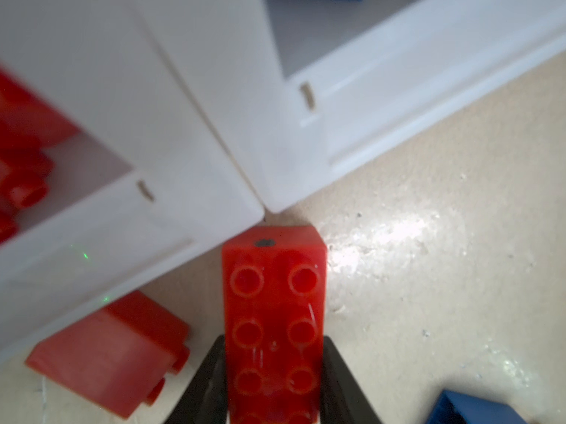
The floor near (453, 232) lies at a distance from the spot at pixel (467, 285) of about 2.4 centimeters.
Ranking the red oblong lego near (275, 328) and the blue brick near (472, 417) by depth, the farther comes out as the blue brick.
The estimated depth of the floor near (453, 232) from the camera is 10.1 centimeters.
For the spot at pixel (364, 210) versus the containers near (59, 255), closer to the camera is the containers near (59, 255).
